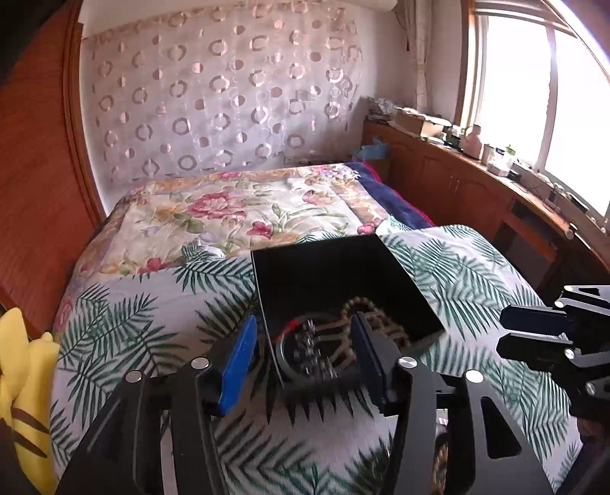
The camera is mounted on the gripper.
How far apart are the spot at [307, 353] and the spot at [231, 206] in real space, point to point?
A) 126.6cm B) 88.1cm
B
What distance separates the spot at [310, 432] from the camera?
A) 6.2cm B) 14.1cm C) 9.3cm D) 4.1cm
B
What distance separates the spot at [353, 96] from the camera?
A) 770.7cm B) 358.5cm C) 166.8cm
C
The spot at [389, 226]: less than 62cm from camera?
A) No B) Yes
A
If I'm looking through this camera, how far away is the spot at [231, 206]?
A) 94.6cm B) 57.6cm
A
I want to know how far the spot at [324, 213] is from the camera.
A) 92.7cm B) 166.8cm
A
